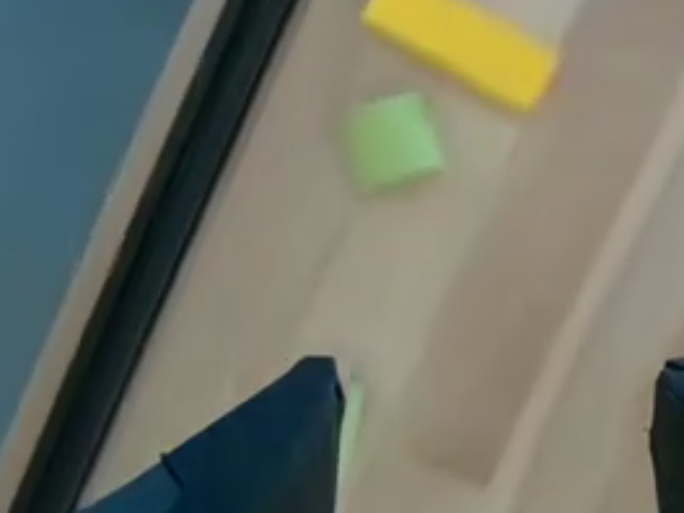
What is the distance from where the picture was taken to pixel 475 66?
310 mm

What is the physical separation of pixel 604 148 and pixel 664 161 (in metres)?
0.023

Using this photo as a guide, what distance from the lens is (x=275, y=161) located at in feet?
1.089

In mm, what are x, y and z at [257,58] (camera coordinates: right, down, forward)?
(-31, -75, 322)

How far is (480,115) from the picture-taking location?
322 mm

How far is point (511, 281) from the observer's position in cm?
32.3

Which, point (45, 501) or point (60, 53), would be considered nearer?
point (45, 501)

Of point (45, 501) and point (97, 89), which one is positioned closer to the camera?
point (45, 501)

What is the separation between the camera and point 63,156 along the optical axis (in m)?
1.168

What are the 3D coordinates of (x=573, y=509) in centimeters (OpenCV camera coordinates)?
(9.2, 9.9, 32.3)

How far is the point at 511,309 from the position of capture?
323mm

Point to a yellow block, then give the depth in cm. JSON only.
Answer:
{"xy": [462, 34], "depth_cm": 31.0}

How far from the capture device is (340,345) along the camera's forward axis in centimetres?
33.2

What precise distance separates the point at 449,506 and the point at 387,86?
6.56 inches

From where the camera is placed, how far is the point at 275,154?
332 millimetres

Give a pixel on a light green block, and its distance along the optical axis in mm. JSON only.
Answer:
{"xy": [397, 143], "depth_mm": 318}

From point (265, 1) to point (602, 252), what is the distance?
0.160m

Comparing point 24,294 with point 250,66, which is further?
point 24,294

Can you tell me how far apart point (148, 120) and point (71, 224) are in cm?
88.9
